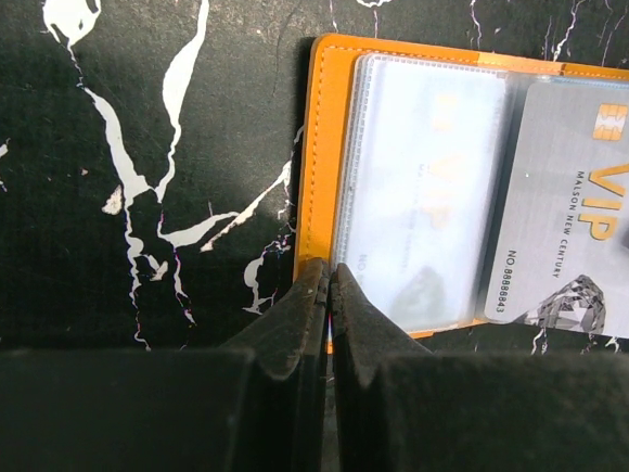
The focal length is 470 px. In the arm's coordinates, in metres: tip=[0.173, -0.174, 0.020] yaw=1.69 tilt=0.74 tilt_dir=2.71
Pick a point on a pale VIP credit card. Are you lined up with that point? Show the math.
Pale VIP credit card: pixel (606, 145)
Spot straight below the gripper: (319, 265)
Gap right in the picture ≈ 0.082 m
Gap up in the picture ≈ 0.039 m
Picture right, in the arm's axes = (cos(yaw), sin(yaw)) = (cos(1.69), sin(1.69)) = (-0.119, 0.993)
Picture up, in the arm's axes = (-sin(yaw), cos(yaw)) = (-0.993, -0.119)
Move = gap right * picture right + gap up * picture up = 0.082 * (-0.119, 0.993) + 0.039 * (-0.993, -0.119) = (-0.048, 0.077) m
Target = tip + move = (0.173, -0.174) + (-0.048, 0.077) = (0.125, -0.097) m
Length of the move = sqrt((-0.048)^2 + 0.077^2) = 0.091 m
Lined up (within 0.02 m)? 0.091 >= 0.02, so no
